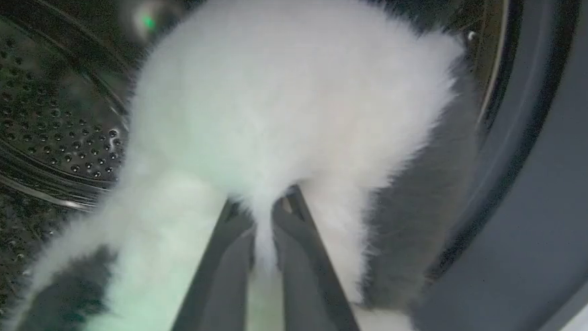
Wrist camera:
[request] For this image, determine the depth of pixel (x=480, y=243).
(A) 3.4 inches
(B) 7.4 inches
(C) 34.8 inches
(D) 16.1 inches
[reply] (B)
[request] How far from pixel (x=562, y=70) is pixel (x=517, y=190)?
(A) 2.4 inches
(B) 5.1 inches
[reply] (A)
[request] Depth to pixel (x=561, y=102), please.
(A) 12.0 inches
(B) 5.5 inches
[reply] (B)
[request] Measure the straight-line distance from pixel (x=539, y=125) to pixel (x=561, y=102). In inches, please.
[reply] 0.6 inches
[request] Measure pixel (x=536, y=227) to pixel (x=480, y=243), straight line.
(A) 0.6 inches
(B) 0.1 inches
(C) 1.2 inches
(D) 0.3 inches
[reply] (C)
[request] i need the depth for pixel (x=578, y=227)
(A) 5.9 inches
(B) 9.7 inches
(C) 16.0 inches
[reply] (A)
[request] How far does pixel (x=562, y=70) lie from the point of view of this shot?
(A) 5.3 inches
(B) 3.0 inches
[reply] (A)
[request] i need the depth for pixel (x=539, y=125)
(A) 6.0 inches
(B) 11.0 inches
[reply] (A)
